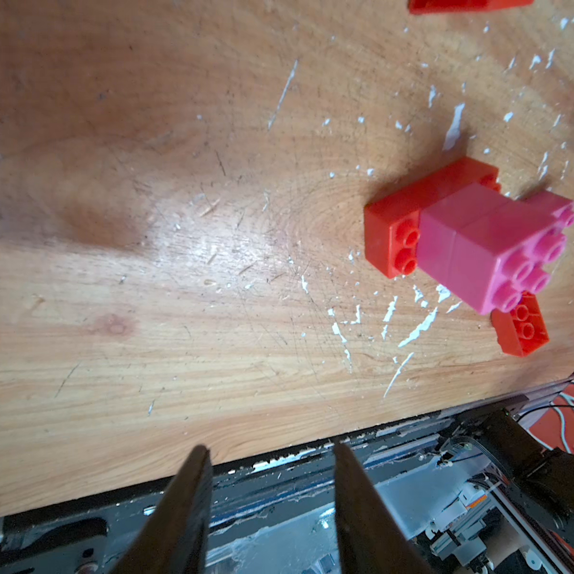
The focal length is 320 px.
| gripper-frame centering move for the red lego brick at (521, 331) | right by 21.3 centimeters, then down by 7.1 centimeters |
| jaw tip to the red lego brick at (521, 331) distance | 27.4 centimeters |
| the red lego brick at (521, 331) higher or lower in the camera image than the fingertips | higher |
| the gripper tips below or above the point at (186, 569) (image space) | above |
